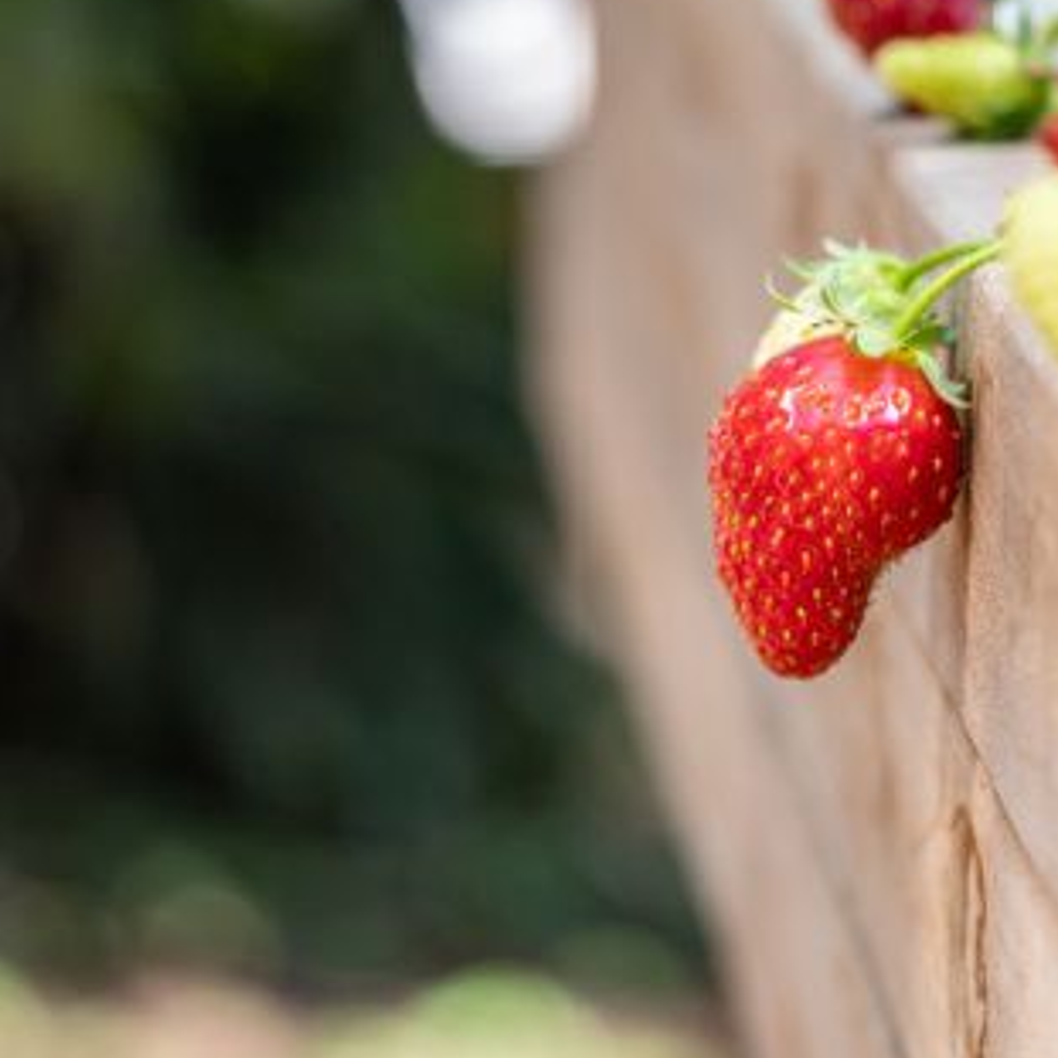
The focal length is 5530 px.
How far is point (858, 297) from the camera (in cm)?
59.8
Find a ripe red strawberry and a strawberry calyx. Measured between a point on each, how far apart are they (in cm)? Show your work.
Ripe red strawberry: pixel (835, 457), depth ~ 58.6 cm
Strawberry calyx: pixel (875, 307), depth ~ 59.7 cm
Difference in the image plane ~ 1.7 cm
Depth difference = 59.7 - 58.6 = 1.1 cm
Total distance = sqrt(difference in the image plane**2 + depth difference**2) = sqrt(1.7**2 + 1.1**2) = 2.0 cm
